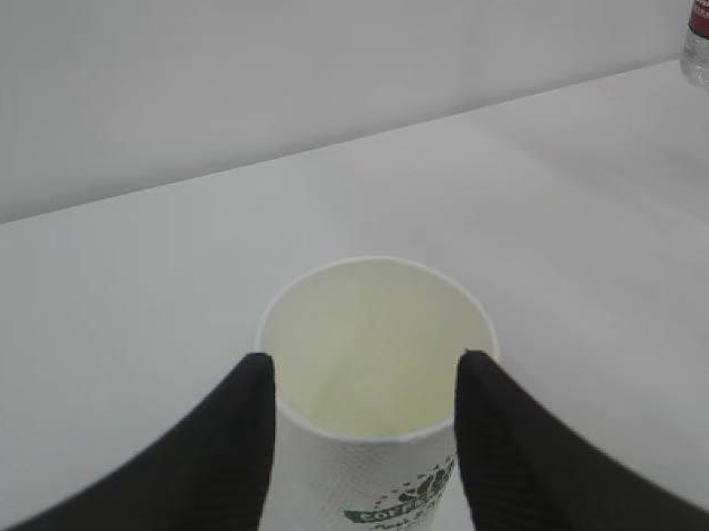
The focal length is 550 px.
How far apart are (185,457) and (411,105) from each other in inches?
22.87

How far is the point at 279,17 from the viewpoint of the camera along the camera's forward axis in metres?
0.487

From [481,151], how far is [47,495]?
1.573 feet

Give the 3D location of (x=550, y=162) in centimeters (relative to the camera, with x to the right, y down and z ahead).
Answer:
(20.2, -10.6, 56.8)

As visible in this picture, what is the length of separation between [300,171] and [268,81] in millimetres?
89

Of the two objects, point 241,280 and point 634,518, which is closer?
point 634,518

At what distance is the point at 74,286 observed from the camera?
1.263 ft

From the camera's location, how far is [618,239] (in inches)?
18.34

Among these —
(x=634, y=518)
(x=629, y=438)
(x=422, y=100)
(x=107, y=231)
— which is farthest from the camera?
(x=422, y=100)

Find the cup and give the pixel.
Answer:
(377, 345)

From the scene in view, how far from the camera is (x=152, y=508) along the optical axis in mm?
67

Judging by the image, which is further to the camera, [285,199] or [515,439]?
[285,199]

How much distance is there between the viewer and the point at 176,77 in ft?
1.559

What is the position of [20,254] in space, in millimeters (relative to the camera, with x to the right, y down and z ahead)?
(-244, -8, 408)

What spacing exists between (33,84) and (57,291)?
0.563 feet

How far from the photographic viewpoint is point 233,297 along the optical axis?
0.386m

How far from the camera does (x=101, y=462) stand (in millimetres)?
288

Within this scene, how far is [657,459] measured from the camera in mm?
304
